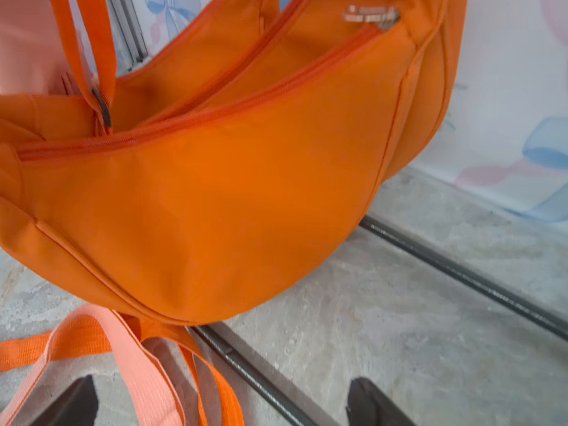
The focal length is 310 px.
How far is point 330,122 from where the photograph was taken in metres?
0.201

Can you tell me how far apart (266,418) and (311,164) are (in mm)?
198

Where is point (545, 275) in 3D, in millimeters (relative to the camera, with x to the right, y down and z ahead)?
(242, 56, 347)

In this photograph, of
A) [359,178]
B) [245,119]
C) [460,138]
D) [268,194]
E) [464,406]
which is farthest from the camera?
[460,138]

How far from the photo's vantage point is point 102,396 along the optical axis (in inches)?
10.05

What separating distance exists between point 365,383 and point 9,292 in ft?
1.310

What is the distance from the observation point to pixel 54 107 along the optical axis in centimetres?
15.7

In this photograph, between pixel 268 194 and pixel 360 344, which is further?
pixel 360 344

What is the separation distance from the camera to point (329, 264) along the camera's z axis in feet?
1.114

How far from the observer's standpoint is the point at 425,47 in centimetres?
19.5

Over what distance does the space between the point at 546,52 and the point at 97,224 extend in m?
0.364

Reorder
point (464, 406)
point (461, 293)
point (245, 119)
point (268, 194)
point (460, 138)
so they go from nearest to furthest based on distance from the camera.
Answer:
point (245, 119) < point (268, 194) < point (464, 406) < point (461, 293) < point (460, 138)

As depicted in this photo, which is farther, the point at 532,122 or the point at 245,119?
the point at 532,122

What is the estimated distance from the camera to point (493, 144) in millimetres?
364

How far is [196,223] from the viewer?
0.194 metres

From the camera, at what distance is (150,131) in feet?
0.529

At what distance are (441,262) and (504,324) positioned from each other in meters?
0.066

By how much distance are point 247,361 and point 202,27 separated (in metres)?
0.269

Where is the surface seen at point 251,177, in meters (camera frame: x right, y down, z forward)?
(-0.022, -0.021, 0.196)

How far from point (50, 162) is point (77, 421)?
122 millimetres

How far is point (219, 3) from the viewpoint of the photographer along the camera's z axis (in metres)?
0.247

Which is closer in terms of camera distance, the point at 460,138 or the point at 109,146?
the point at 109,146

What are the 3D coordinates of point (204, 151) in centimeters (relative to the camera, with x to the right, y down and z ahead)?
(-4.8, -3.3, 17.7)
